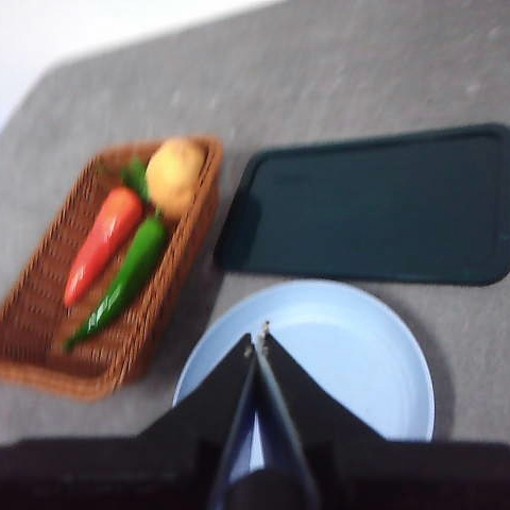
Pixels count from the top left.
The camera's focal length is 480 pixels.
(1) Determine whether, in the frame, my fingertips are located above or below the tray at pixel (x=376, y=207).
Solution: below
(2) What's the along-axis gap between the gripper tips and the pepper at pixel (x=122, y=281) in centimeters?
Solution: 30.6 cm
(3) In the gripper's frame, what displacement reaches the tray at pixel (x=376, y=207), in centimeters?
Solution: 10.8 cm right; 4.5 cm down; 30.0 cm forward
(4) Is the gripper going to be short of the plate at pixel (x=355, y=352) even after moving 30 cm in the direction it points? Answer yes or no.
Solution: no
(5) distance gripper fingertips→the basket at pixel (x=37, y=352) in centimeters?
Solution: 39.9 cm
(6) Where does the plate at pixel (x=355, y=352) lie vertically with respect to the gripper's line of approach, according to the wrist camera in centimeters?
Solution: 13.4 cm down
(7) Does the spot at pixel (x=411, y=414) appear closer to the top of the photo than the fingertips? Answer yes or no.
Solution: no
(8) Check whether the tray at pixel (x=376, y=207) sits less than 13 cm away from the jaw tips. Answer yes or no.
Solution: no
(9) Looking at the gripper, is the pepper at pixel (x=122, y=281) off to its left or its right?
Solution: left
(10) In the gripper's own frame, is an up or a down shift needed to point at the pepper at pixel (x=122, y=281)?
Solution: down
